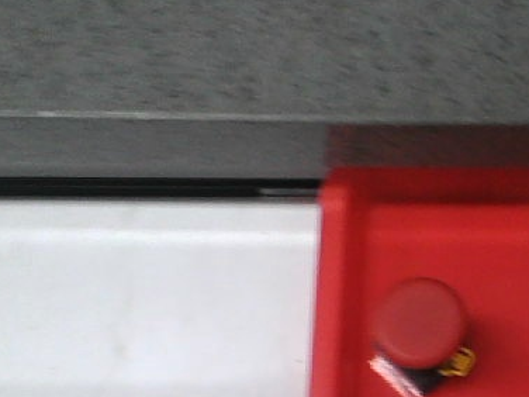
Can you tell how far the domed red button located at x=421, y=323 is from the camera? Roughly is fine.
Approximately 0.27 m.
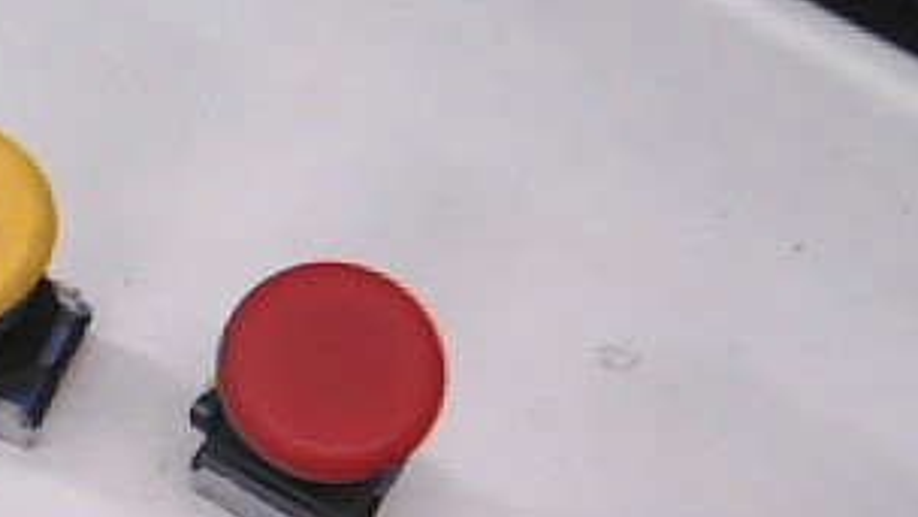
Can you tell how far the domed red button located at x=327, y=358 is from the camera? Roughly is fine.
Approximately 0.25 m.
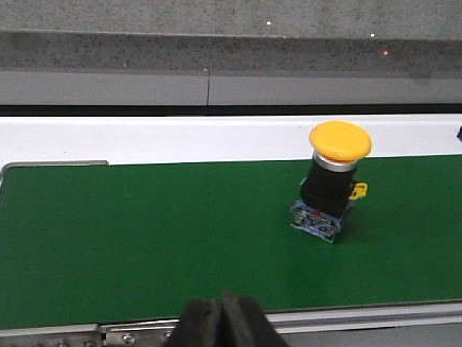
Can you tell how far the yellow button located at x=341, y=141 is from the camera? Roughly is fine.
Approximately 0.32 m.
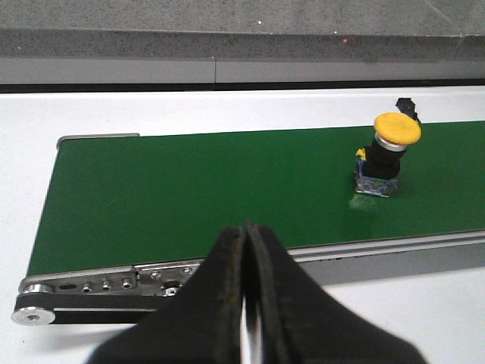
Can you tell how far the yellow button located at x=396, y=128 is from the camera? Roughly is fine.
Approximately 0.32 m.
